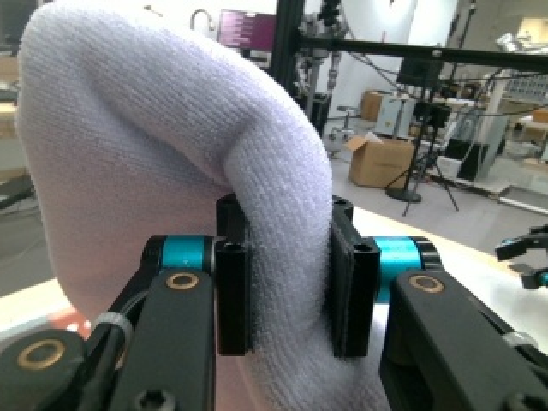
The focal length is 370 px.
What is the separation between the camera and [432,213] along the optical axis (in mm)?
2697

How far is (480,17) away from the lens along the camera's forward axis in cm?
375.9

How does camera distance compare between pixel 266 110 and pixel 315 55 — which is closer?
pixel 266 110

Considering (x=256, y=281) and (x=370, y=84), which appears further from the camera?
(x=370, y=84)

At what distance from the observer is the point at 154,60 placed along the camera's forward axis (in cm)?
8.3

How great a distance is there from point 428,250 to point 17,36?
6.328 feet

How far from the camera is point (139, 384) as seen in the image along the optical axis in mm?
47

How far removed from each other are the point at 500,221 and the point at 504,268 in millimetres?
2352

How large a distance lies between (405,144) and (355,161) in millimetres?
394

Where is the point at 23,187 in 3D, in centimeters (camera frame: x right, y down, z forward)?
(-144.8, -10.4, 202.6)

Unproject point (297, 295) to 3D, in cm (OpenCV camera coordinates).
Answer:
(0.5, 2.0, 8.4)

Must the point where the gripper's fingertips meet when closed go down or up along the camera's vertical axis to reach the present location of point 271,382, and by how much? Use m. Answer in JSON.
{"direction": "down", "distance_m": 0.032}

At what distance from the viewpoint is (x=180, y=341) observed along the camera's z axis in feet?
0.179

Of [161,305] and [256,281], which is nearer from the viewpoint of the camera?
[161,305]

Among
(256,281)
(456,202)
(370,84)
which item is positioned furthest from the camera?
(370,84)

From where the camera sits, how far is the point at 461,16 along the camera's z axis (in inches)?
152.32

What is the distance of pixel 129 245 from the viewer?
11.3cm

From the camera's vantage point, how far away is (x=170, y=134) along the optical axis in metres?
0.088

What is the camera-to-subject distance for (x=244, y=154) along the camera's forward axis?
0.280 feet

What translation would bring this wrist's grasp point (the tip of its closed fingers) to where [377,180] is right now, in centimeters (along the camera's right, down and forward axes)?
(82.4, -20.7, 295.2)

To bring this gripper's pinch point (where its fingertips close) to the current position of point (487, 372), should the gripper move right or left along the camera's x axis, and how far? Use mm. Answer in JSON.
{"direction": "right", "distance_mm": 28}

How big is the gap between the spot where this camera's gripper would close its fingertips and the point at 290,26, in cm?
151.2

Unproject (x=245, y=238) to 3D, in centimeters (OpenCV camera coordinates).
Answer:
(-0.6, 0.7, 8.0)

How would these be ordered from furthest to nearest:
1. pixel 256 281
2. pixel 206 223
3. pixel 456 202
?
pixel 456 202, pixel 206 223, pixel 256 281

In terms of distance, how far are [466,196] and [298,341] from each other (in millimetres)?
3483

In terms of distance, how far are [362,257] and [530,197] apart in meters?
3.925

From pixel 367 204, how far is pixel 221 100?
2667 millimetres
